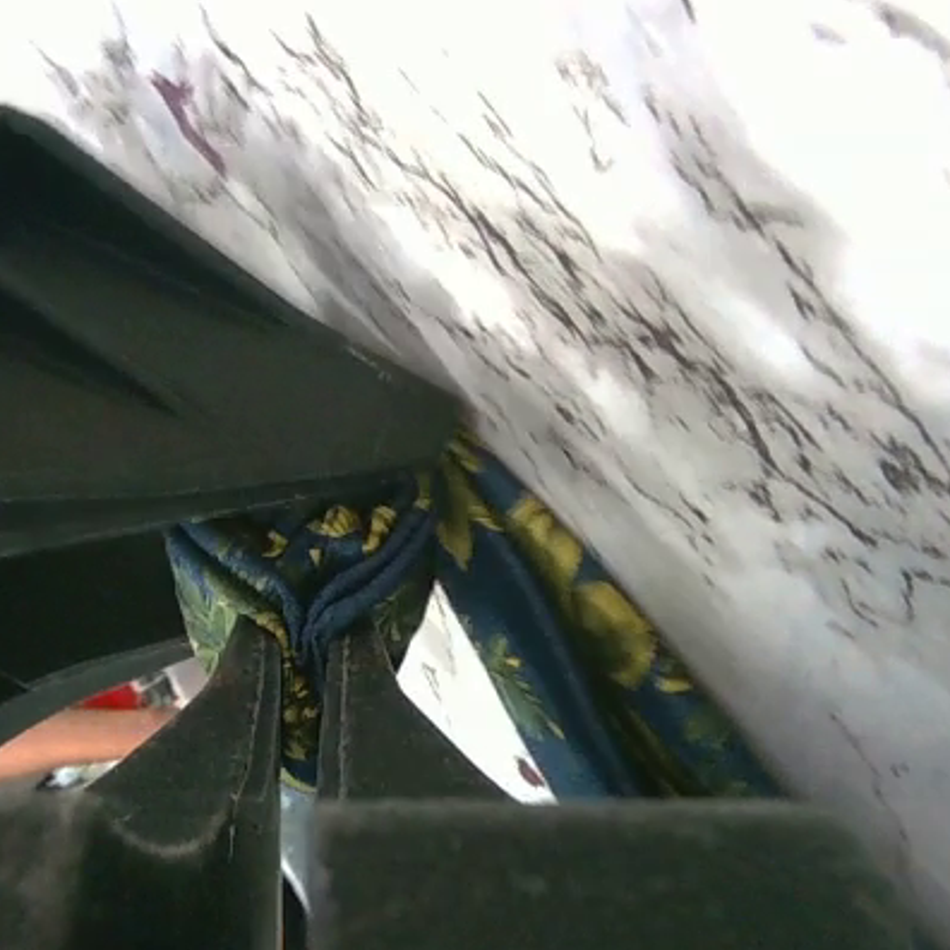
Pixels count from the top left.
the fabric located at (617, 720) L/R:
Right.
